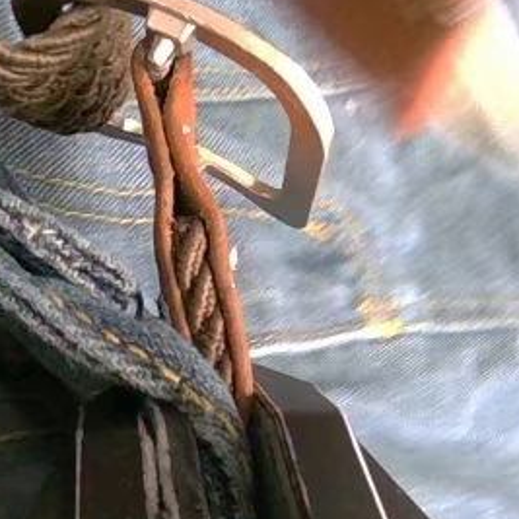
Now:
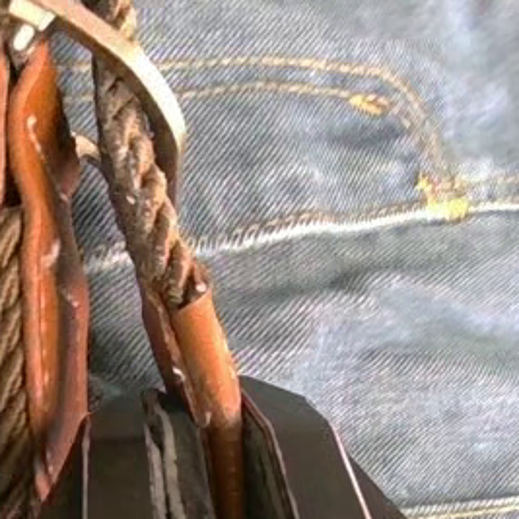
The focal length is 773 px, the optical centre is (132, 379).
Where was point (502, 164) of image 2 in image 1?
[425, 289]
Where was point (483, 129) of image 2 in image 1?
[406, 257]
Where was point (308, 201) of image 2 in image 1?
[271, 323]
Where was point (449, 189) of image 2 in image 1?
[384, 311]
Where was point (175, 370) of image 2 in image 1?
moved
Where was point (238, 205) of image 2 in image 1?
hidden
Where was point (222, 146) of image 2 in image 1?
hidden
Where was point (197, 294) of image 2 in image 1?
moved
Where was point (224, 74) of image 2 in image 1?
hidden
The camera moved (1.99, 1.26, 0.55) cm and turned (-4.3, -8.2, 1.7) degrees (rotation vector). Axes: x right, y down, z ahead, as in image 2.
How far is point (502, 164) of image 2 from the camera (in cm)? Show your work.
Match in image 1: (425, 289)
Lens distortion: too large to triangulate
Depth: about 22.1 cm
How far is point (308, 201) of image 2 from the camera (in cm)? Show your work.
Match in image 1: (271, 323)
Lens distortion: small
Without the rotation = (271, 323) rotated by (4.3, 8.2, -1.7) degrees = (388, 255)
Parallax in x = 388 - 308 = 80 px
Pixels from centre = 388 - 132 = 256 px
Depth = (focal length * move right - pixels from centre * move ahead) / parallax = (773 * 1.99 - 256 * 0.55) / 80 = (1538.27 - 140.8) / 80 = 1397.47 / 80 = 17.5 cm
